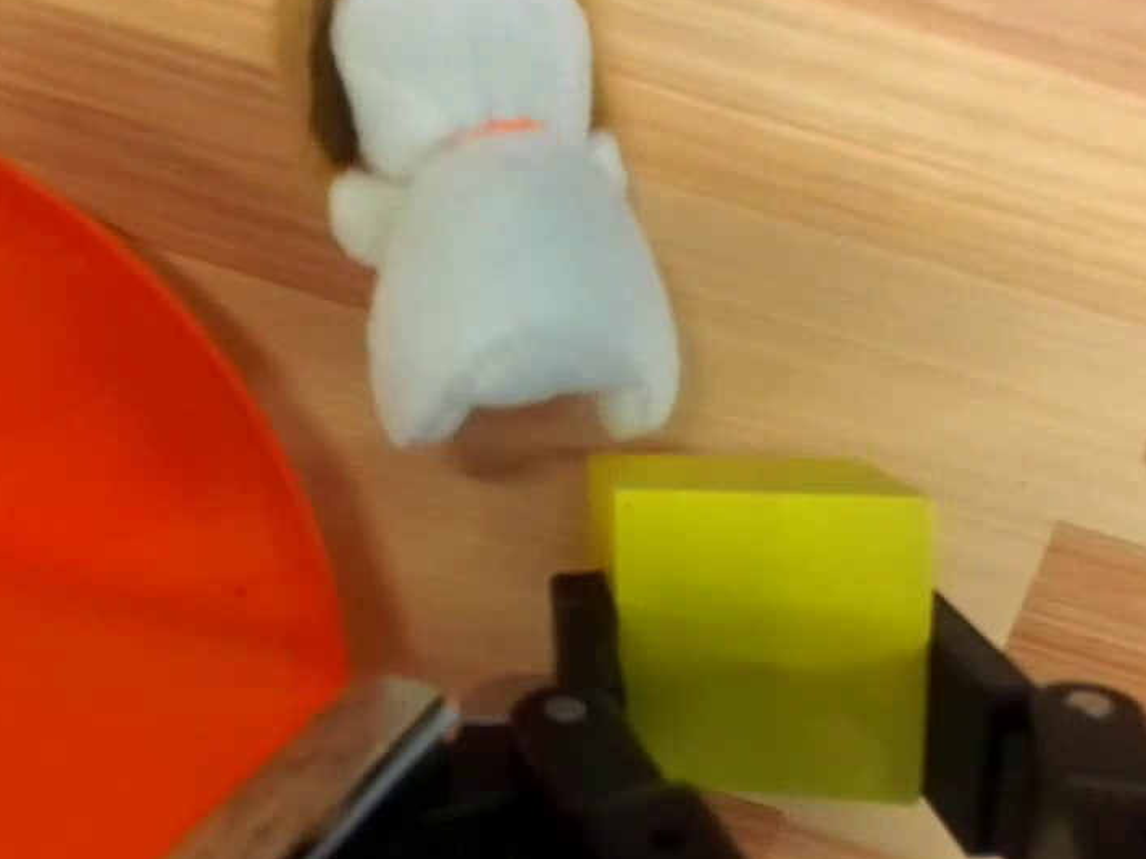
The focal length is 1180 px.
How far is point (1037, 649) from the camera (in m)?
0.196
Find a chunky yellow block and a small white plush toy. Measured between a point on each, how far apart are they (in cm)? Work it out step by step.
Chunky yellow block: at (761, 549), depth ≈ 15.2 cm
Small white plush toy: at (481, 215), depth ≈ 14.9 cm
Difference in the image plane ≈ 5.5 cm
Depth difference = 15.2 − 14.9 = 0.3 cm
Total distance = √(difference in the image plane² + depth difference²) = √(5.5² + 0.3²) = 5.5 cm
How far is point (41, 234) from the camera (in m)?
0.186
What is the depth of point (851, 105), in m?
0.178
